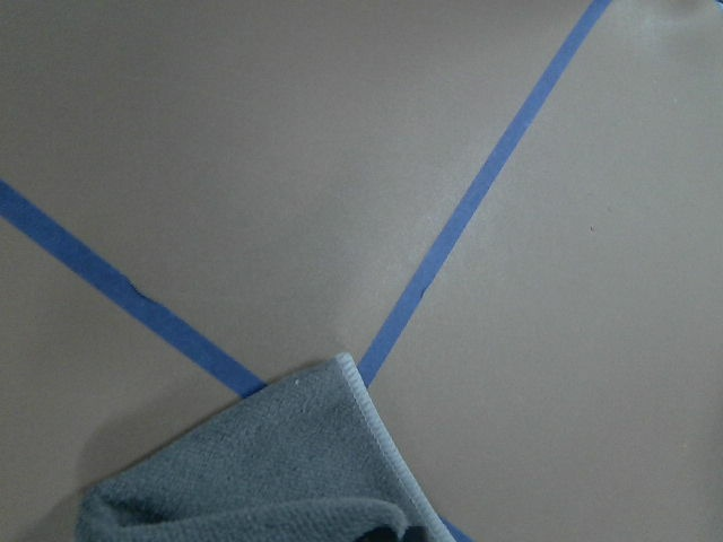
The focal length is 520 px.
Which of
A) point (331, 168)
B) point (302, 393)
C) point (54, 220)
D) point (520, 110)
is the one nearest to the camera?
point (54, 220)

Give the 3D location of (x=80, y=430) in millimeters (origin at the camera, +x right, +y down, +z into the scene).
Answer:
(-102, 58, 191)

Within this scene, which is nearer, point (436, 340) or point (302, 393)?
point (302, 393)

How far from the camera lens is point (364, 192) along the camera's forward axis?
25.1cm

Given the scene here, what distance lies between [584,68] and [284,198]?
216 millimetres

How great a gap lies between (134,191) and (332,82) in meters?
0.106

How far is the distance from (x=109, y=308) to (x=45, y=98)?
8.5 cm

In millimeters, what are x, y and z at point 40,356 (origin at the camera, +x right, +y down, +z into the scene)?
(-116, 30, 189)

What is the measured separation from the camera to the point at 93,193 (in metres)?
0.203

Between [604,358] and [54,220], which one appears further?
[604,358]

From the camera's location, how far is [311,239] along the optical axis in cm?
23.7

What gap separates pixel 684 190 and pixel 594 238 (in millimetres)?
94

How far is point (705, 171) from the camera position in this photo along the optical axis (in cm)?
36.1

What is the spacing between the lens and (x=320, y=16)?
25.4 centimetres

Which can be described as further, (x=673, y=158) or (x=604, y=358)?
(x=673, y=158)

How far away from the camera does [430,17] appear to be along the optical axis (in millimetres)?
281

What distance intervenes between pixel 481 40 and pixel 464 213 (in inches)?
4.05

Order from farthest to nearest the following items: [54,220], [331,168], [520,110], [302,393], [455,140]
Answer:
[520,110], [455,140], [331,168], [302,393], [54,220]

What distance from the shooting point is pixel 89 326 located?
0.645 ft

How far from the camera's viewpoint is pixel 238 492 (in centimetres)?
20.4

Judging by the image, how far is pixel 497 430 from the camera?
0.264 m

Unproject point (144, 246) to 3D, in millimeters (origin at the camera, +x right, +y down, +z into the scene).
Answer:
(-86, -11, 208)

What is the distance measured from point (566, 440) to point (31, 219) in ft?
0.889
